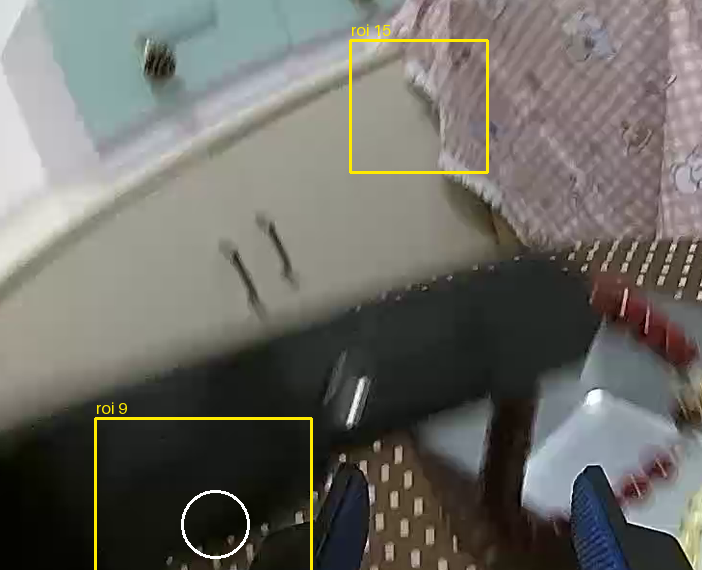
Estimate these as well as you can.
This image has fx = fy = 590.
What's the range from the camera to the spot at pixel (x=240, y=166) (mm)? 808 millimeters.
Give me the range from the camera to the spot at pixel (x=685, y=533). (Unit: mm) 160 millimeters.
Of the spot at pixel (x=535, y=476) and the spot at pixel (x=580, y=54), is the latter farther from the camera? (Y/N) Y.
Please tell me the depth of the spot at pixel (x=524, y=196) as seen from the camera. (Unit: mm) 1012 millimeters.
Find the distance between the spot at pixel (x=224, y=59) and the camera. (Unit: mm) 860 millimeters.
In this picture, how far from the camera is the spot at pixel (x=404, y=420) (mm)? 69 millimeters.
